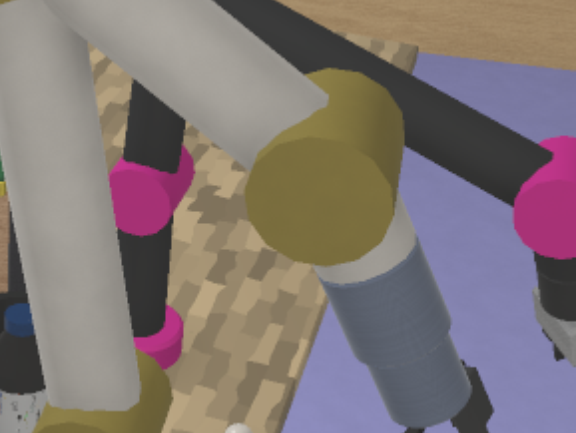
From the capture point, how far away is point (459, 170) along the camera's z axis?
1050 mm

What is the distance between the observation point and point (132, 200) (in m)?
1.175

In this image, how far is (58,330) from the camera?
35.94 inches

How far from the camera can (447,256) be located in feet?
9.755

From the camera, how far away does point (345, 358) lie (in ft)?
8.569

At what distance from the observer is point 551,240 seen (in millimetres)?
1032

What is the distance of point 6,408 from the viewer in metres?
1.099
